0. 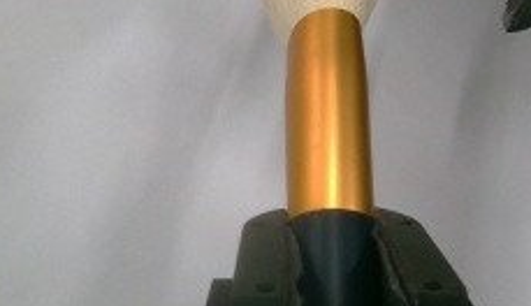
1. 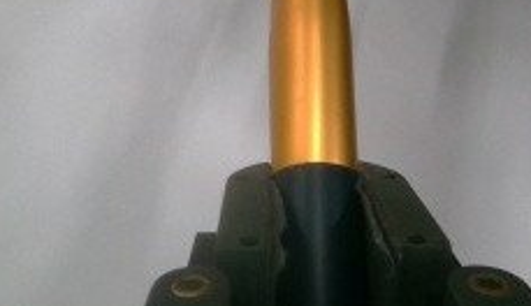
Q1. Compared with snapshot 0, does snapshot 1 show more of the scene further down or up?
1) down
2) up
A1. 1

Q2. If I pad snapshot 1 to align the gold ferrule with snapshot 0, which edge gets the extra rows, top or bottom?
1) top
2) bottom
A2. 1

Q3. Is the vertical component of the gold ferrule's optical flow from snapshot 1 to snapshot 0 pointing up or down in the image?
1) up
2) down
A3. 2

